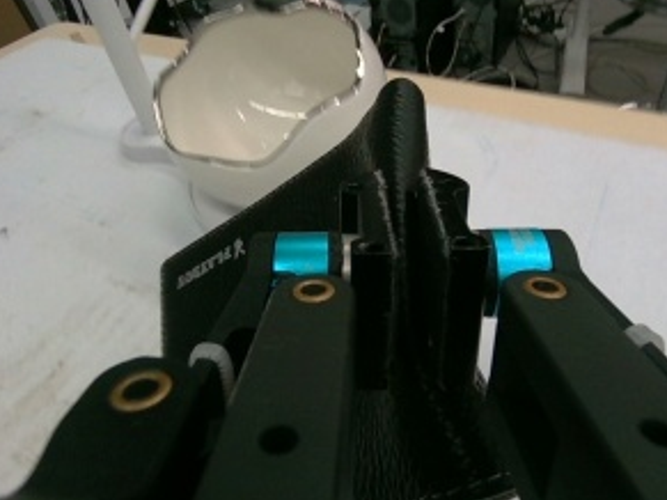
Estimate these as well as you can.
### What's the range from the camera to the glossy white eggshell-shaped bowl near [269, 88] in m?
Approx. 0.294 metres

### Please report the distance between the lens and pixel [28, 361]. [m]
Approx. 0.278 metres

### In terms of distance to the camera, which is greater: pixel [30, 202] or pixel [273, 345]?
Pixel [30, 202]

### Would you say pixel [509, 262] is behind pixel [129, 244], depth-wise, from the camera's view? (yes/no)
No

